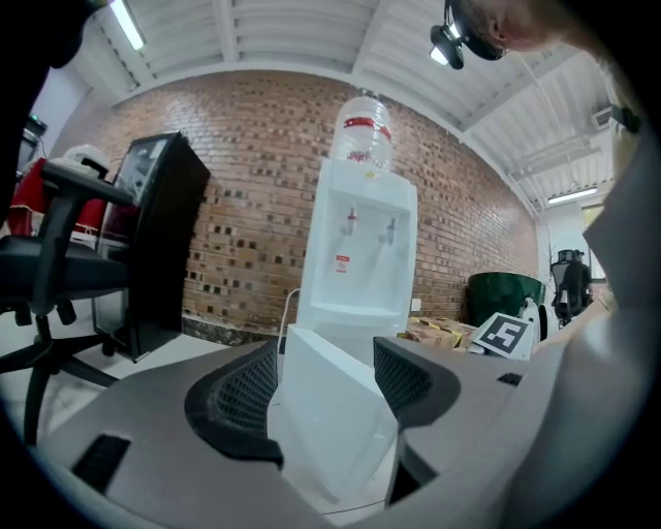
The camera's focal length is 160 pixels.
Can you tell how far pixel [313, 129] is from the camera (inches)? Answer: 38 in
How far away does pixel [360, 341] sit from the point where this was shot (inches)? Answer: 14 in
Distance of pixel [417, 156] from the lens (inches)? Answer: 45 in
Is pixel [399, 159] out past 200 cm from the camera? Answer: No
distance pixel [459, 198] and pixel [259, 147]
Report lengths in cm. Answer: 185 cm
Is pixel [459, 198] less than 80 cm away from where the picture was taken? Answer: No
